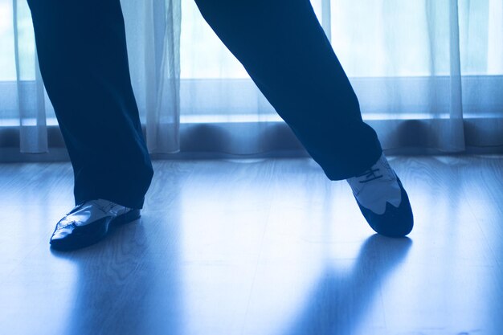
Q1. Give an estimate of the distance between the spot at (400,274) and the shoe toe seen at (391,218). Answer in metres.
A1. 0.25 m.

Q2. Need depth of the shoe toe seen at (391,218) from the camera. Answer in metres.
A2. 2.92 m.

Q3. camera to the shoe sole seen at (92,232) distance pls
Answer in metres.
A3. 2.97 m.

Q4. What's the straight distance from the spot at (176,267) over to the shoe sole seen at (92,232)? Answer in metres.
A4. 0.29 m.

